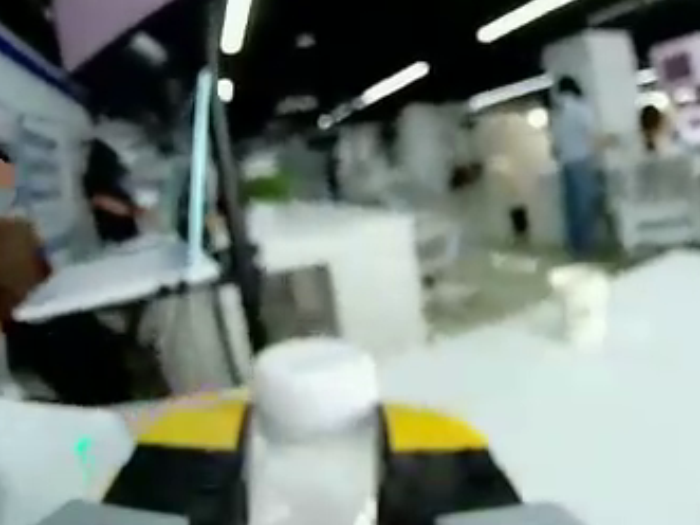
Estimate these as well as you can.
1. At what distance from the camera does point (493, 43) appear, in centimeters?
480.4 centimeters
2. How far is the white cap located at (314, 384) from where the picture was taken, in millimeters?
105 millimeters
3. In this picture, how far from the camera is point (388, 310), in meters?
2.049 meters
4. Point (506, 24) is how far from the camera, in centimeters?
428.5 centimeters
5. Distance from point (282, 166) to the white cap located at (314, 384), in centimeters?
514.3 centimeters
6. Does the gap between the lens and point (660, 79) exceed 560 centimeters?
no
